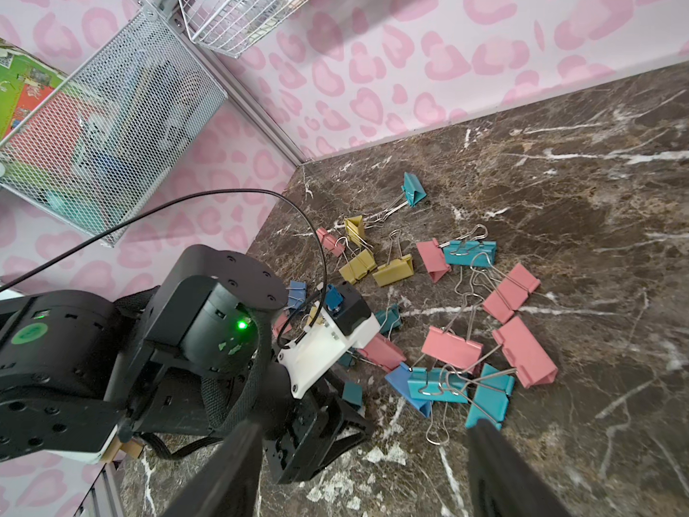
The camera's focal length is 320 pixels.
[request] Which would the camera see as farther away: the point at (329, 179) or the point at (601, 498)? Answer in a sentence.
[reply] Comparing how far the point at (329, 179) and the point at (601, 498) are from the camera, the farther is the point at (329, 179).
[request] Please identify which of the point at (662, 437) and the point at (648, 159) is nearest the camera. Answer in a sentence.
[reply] When the point at (662, 437) and the point at (648, 159) are compared by distance to the camera, the closer is the point at (662, 437).
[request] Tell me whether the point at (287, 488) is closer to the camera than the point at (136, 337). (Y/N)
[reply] N
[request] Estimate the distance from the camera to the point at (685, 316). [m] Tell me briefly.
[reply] The depth of the point at (685, 316) is 0.219 m.
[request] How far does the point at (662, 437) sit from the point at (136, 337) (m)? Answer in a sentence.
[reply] Between the point at (136, 337) and the point at (662, 437), the distance is 0.335 m.
